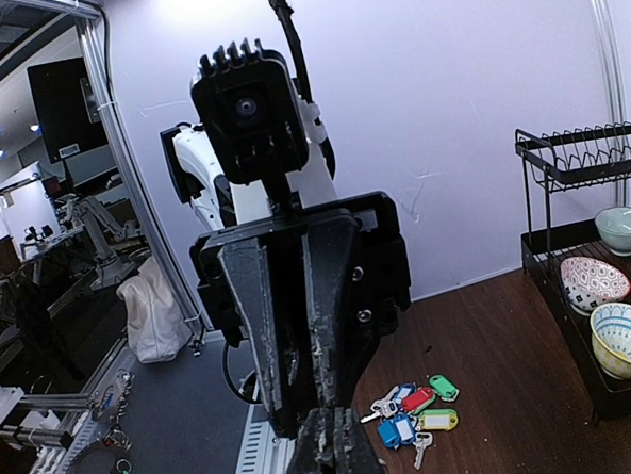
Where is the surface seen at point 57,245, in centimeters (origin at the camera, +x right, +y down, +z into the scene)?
(-272.8, 10.4, 316.4)

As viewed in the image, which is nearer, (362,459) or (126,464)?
(362,459)

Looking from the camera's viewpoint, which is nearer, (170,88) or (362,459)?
(362,459)

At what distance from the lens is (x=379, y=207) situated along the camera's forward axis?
16.8 cm

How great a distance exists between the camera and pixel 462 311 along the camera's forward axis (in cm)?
58.0

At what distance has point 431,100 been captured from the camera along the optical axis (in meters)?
0.59

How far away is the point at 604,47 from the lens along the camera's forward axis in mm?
508

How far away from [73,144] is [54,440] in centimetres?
61.0

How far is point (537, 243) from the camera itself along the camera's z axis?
0.59 meters

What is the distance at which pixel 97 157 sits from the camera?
4.51m

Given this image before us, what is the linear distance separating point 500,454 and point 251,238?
0.38 m

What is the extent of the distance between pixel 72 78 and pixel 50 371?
1976 millimetres

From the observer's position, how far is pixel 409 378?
1.597 ft

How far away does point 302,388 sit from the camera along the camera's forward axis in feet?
0.34

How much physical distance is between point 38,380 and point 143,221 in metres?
2.08

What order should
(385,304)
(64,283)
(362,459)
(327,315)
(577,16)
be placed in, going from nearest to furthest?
(362,459), (327,315), (385,304), (577,16), (64,283)

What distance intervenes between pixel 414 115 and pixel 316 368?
23.28 inches

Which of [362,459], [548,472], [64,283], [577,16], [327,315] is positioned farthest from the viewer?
[64,283]

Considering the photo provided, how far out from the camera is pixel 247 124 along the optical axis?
0.13 metres

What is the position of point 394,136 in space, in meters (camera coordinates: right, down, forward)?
(0.141, -0.180, 0.622)

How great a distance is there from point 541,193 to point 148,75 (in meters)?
0.81

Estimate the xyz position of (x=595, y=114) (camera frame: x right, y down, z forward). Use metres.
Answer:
(0.593, -0.258, 0.575)

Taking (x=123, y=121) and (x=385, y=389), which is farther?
(x=123, y=121)
